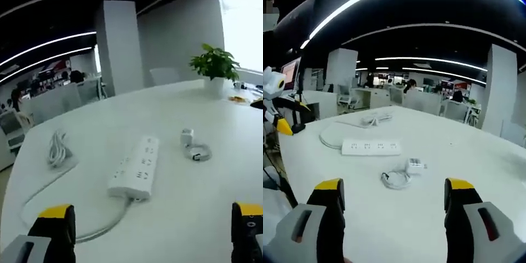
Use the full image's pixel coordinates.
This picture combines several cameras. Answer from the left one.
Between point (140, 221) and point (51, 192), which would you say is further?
point (51, 192)

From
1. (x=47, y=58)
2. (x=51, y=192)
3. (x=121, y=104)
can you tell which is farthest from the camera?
(x=47, y=58)

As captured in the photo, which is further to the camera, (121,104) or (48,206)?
(121,104)

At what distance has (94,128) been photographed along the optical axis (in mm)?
650

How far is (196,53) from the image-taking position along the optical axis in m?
2.283

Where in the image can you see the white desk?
[198,200]

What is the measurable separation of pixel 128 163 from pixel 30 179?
0.348 m

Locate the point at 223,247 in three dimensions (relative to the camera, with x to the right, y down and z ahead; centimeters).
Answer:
(13.7, 18.3, 13.3)

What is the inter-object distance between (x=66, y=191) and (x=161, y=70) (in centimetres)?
158.1

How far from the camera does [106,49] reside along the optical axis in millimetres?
2590

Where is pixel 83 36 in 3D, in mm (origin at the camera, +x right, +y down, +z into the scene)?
(-1821, -3417, 4159)

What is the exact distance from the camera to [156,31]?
2.910 meters

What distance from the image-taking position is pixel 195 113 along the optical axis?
0.609m

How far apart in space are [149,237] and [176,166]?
0.191m

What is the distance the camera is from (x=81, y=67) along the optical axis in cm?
476.0

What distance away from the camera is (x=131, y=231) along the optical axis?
0.207m

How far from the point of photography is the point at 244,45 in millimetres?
1391

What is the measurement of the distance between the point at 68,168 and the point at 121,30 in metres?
3.004
